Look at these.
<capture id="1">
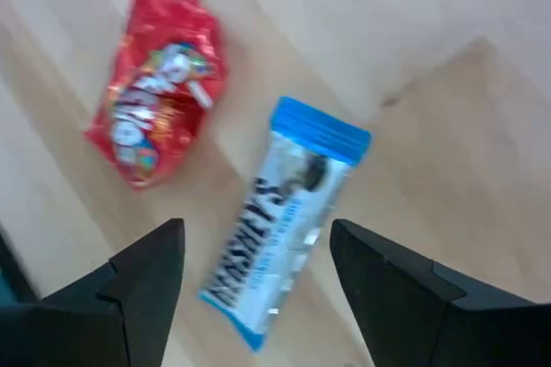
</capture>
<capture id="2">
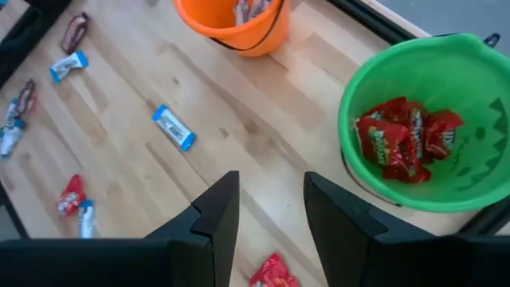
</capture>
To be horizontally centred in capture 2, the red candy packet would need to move left.
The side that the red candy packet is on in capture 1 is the left.
